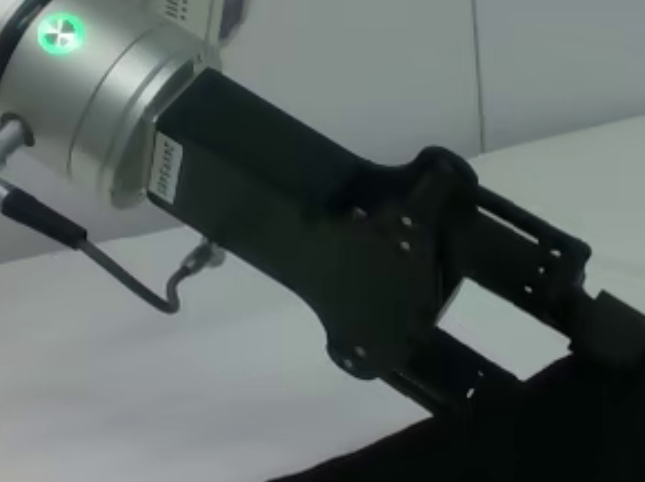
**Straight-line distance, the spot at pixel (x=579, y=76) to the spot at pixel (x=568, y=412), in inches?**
28.2 inches or so.

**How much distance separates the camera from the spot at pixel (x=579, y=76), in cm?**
The camera is 107.6 centimeters from the spot at pixel (x=579, y=76).

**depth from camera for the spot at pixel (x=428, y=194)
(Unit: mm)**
363 millimeters, roughly.

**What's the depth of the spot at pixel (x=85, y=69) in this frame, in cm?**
The depth is 38.1 centimeters.

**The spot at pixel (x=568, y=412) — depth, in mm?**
Somewhere near 397 millimeters.

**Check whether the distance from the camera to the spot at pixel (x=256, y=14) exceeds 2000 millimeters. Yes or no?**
No.

